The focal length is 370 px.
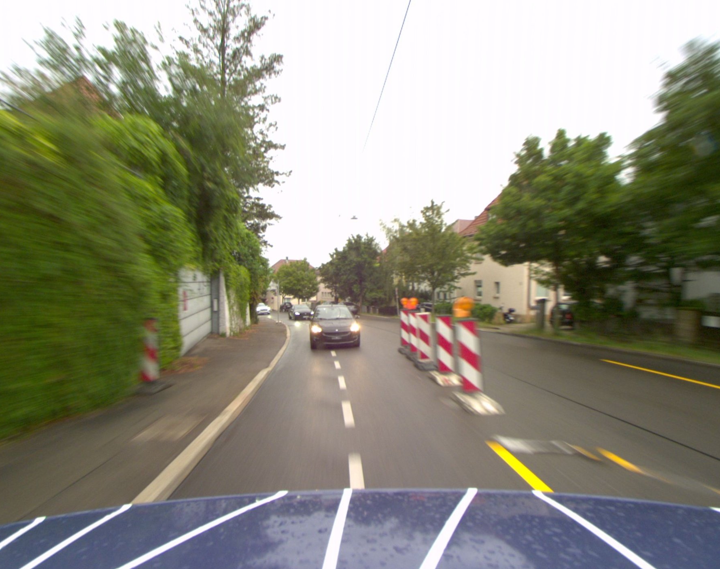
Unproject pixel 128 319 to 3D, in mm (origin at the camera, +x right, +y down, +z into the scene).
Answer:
(-3328, 502, 5146)

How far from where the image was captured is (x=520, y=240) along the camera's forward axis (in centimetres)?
1347

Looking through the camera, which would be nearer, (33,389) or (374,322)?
(33,389)

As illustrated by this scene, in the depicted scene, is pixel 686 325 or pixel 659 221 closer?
pixel 659 221

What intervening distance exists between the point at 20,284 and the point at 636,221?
15.2 m

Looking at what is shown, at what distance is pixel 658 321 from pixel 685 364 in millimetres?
6533

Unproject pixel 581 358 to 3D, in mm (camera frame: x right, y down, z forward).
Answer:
(5964, 2020, 10085)

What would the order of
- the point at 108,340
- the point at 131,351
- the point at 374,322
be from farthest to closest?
the point at 374,322 → the point at 131,351 → the point at 108,340

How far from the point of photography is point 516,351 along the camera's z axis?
11.3 metres

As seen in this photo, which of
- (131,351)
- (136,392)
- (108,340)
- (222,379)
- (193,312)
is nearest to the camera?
(108,340)

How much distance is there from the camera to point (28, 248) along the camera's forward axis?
3935mm

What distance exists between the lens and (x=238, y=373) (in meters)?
8.19

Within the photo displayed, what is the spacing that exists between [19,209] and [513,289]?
1047 inches

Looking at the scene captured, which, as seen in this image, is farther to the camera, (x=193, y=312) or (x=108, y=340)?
(x=193, y=312)

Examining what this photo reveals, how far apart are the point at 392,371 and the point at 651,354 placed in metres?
7.23

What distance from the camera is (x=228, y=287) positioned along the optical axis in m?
14.1

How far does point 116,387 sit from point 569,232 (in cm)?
1445

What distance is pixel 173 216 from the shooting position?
7288 millimetres

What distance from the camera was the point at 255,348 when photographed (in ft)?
40.3

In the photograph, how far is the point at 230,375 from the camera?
780 centimetres

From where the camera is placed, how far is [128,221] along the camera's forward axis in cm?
595

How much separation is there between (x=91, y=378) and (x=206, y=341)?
8.52 metres

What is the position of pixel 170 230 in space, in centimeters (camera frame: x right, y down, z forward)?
(-369, -103, 707)
